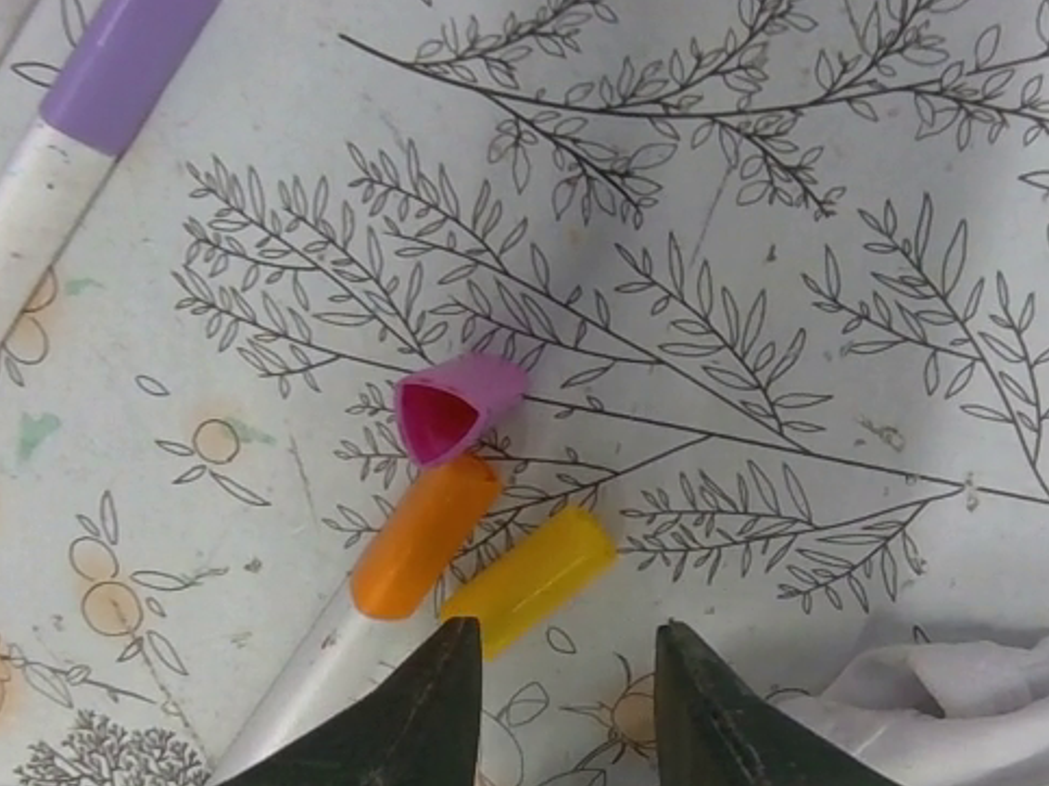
1. Not the length, the width: how wide is the orange cap seen at (x=418, y=541)?
about 12 millimeters
2. Now find how far the pink cap seen at (x=463, y=394) is from the yellow cap seen at (x=539, y=574).
about 41 millimeters
3. What would the orange cap seen at (x=418, y=541) measure tip to tip?
about 32 millimeters
4. How far is the yellow cap seen at (x=539, y=574) from me, looking through this camera?
about 155 millimeters
